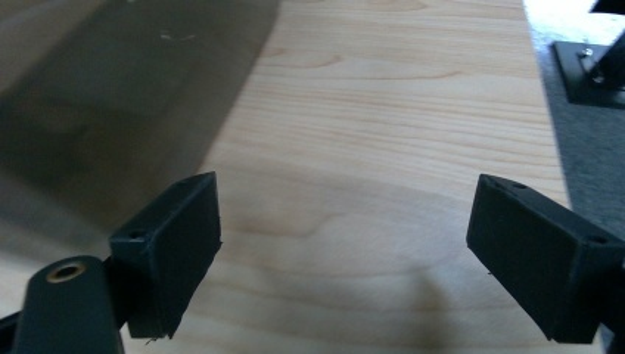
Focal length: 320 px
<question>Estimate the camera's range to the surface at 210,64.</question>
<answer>0.181 m</answer>
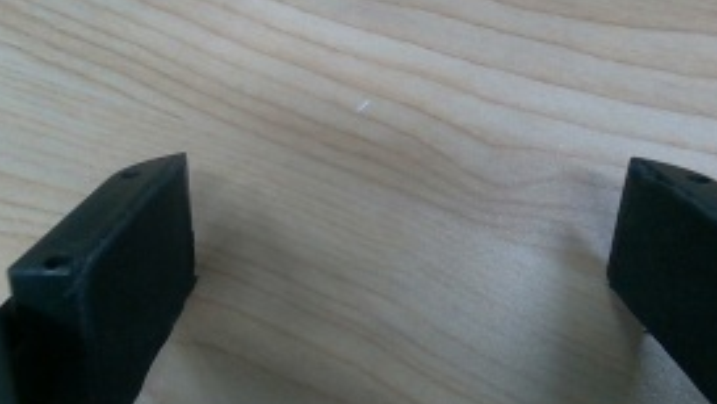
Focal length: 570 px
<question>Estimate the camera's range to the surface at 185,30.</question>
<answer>0.127 m</answer>
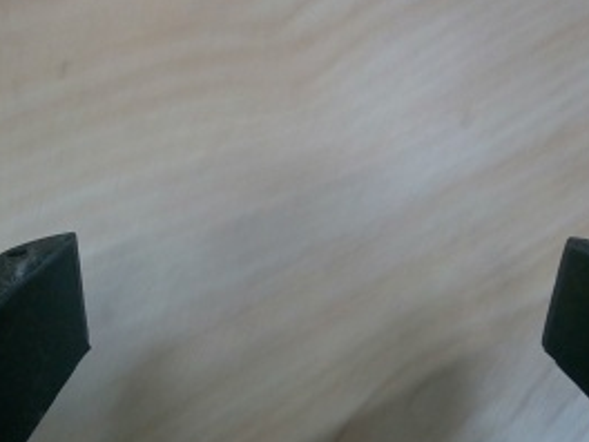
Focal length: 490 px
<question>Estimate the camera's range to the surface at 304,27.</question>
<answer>0.160 m</answer>
